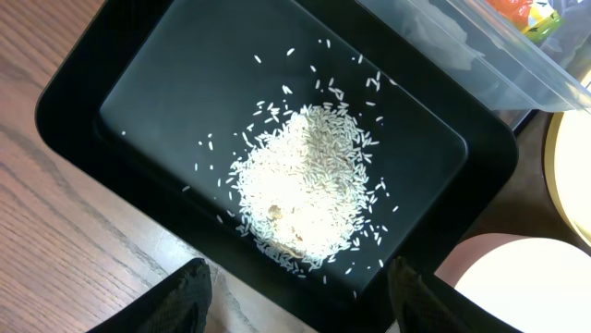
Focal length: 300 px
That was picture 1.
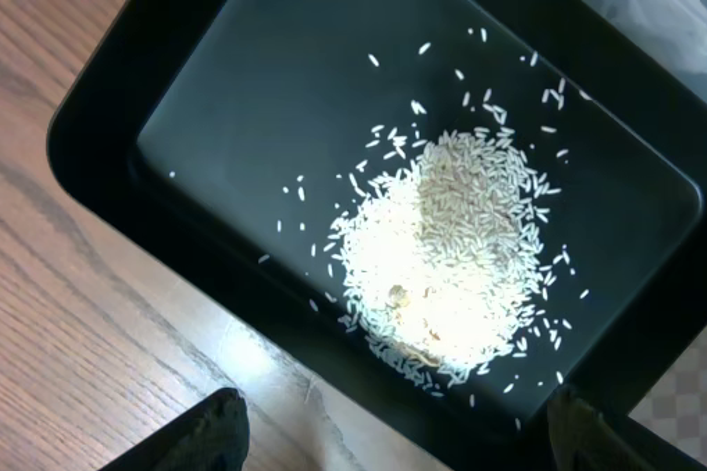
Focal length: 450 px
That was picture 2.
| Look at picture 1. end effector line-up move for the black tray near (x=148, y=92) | Left by 11.0 centimetres and up by 2.4 centimetres. |
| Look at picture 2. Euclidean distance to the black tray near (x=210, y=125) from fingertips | 18.1 centimetres. |
